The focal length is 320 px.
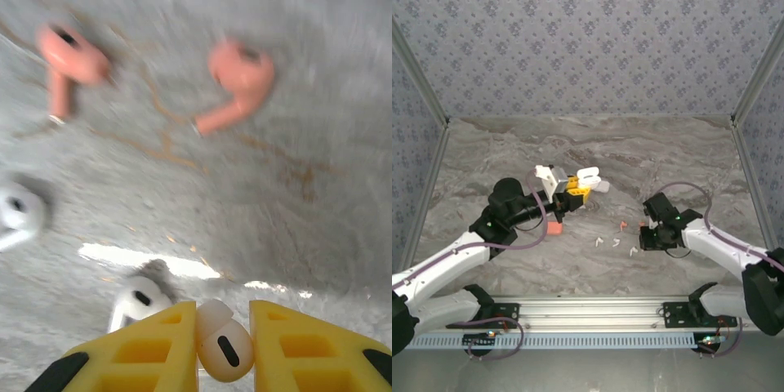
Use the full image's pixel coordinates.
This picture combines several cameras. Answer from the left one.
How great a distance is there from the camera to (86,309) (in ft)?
0.466

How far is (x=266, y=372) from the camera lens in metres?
0.060

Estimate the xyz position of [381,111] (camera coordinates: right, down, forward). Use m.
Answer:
(0.059, -0.027, 0.096)

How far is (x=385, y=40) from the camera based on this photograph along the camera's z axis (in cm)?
9.2

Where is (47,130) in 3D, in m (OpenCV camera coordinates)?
(-0.058, -0.026, 0.130)

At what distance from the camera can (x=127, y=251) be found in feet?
0.430

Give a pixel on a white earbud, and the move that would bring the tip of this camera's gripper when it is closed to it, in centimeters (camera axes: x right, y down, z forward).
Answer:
[224,350], offset (-0.1, 0.4, -1.2)

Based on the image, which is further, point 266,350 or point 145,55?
point 145,55

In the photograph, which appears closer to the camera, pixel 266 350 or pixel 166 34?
pixel 266 350

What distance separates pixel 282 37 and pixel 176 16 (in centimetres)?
3.7

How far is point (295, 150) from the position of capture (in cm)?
10.6

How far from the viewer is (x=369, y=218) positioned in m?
0.104

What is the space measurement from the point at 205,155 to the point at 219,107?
1.7 cm

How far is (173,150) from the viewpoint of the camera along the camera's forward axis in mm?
117

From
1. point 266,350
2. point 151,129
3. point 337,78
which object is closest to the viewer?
point 266,350

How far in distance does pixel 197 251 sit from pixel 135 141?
4.8cm

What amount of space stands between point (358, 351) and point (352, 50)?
86 millimetres

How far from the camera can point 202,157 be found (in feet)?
0.377
